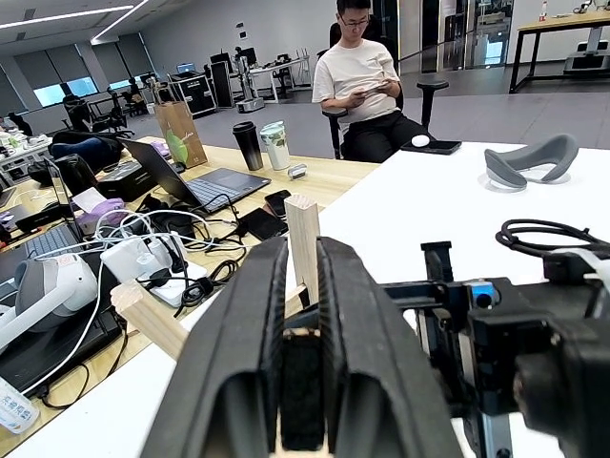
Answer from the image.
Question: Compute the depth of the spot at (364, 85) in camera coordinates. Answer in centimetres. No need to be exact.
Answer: 170 centimetres

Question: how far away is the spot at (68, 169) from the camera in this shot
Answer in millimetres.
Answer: 916 millimetres

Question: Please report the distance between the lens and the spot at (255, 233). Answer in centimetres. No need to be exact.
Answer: 71 centimetres

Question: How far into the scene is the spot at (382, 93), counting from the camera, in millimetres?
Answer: 1623 millimetres

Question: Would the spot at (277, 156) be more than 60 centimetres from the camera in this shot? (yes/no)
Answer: yes

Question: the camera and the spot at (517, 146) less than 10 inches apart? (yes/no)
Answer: no

